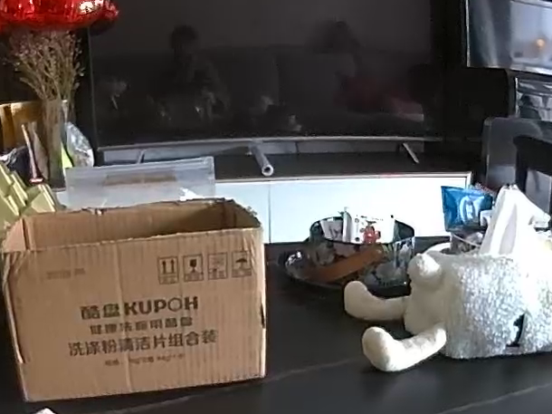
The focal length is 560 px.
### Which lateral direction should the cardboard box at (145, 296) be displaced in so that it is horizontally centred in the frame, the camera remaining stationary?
right

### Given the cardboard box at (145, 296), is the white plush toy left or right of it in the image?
right

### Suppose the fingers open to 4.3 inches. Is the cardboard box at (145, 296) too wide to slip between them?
yes

